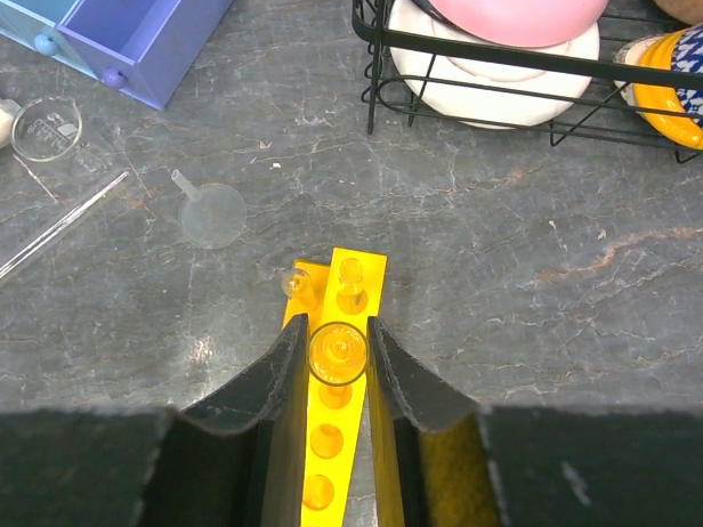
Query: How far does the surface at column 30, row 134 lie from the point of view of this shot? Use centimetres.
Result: 41.7 cm
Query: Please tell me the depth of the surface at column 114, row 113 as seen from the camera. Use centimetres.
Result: 43.6 cm
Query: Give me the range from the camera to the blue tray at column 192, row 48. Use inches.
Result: 17.1 in
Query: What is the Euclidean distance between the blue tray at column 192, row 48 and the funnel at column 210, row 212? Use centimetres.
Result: 16.7 cm
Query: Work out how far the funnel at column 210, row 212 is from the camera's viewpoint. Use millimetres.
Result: 416 mm
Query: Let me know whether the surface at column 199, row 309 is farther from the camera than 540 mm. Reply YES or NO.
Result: NO
